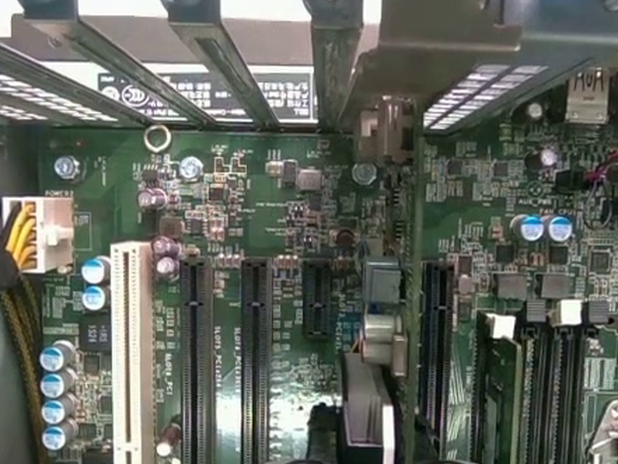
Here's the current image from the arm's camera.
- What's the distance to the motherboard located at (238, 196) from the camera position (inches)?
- About 7.5 inches.
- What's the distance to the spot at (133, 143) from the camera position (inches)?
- About 7.5 inches.
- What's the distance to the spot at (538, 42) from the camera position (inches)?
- About 3.1 inches.
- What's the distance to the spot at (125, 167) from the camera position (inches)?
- About 7.5 inches.
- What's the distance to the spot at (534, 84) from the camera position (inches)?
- About 4.2 inches.
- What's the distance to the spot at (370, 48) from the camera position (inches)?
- About 3.3 inches.
